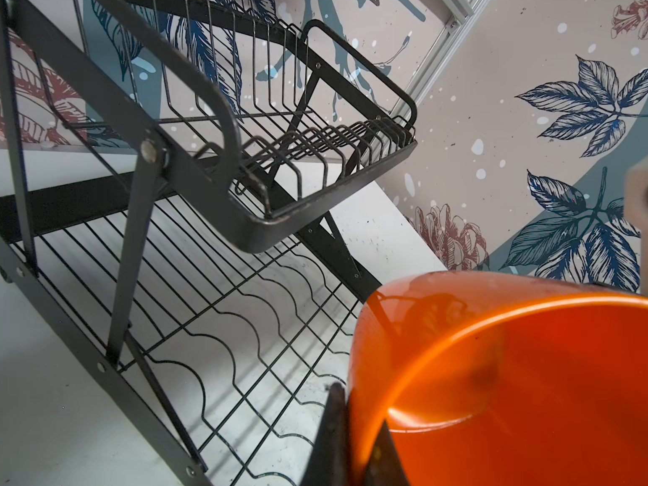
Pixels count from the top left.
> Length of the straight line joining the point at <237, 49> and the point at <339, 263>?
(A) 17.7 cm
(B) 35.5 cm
(B)
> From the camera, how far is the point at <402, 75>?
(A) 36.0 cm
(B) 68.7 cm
(B)
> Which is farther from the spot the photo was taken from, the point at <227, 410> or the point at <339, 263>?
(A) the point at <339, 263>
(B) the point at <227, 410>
(A)
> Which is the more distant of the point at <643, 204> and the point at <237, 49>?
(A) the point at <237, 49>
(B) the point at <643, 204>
(A)
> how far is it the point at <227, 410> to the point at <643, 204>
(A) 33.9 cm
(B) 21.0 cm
(A)
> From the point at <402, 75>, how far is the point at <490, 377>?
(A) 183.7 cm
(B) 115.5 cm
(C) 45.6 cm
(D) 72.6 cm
(D)
